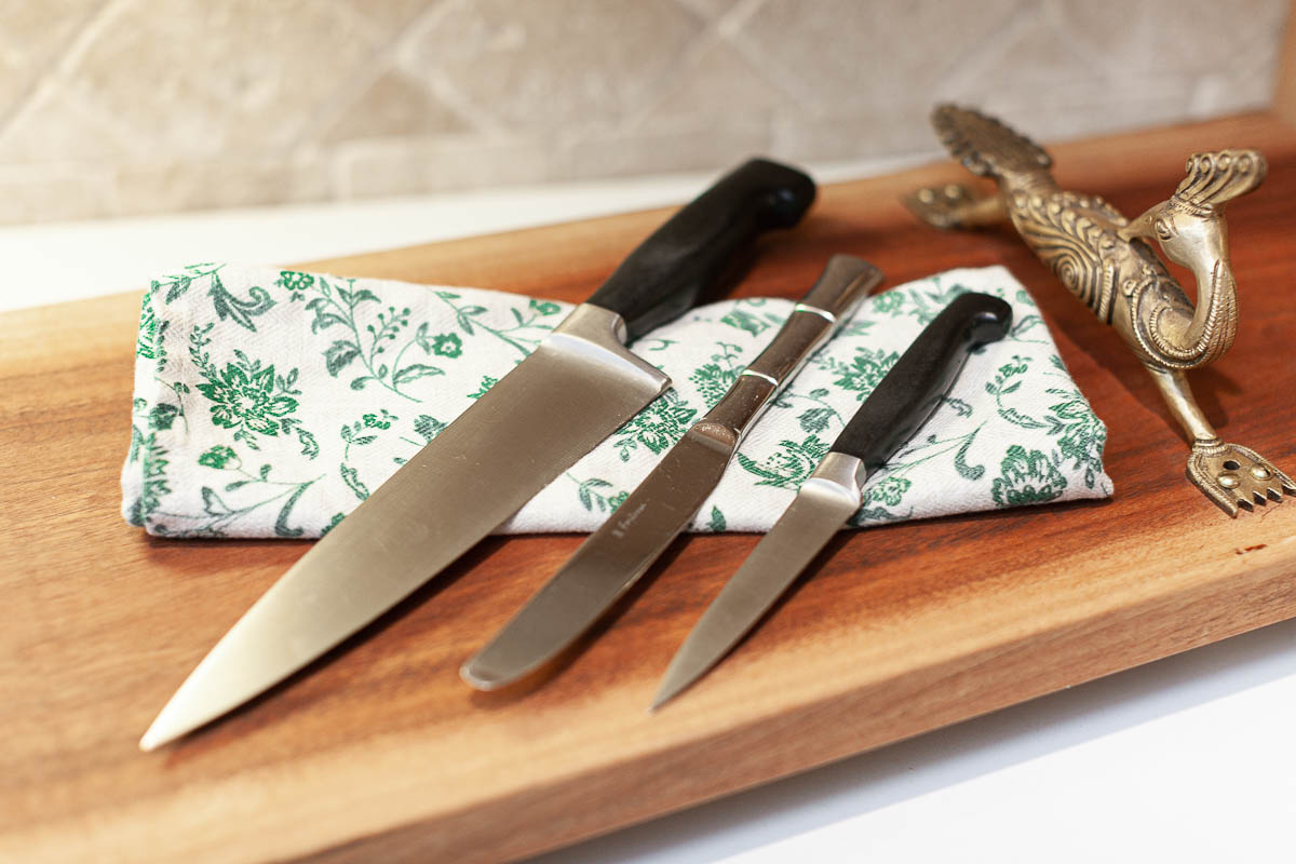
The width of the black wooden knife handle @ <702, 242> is 3 cm.
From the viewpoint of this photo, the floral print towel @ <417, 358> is 60 cm away.
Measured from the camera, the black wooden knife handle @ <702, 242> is 65 cm away.
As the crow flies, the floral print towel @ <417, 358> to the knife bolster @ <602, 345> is 7 cm.
